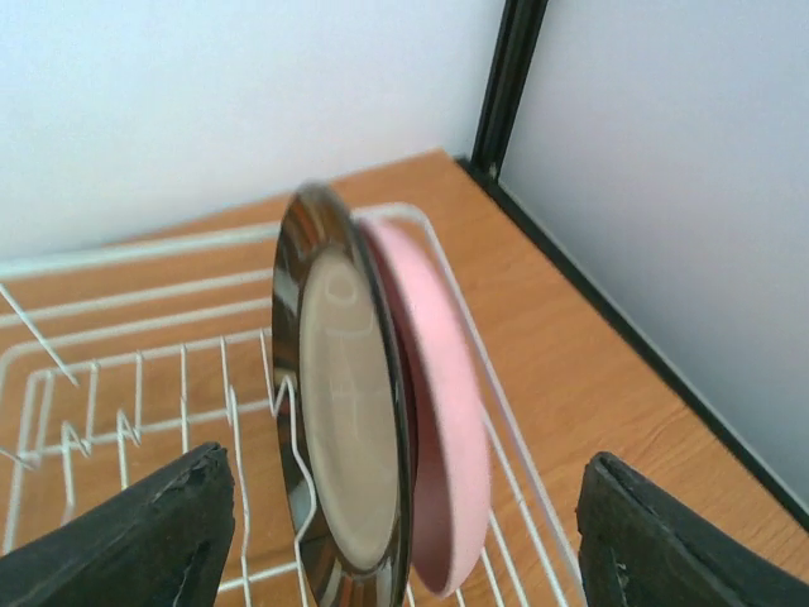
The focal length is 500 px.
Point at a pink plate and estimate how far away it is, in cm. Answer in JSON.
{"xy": [453, 481], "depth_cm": 17.7}
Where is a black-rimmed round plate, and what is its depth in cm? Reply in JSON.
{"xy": [335, 350], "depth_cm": 28.8}
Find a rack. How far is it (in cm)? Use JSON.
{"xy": [54, 376], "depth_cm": 37.9}
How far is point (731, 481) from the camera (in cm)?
36.3
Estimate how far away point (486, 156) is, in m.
0.608
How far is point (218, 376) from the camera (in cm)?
38.7
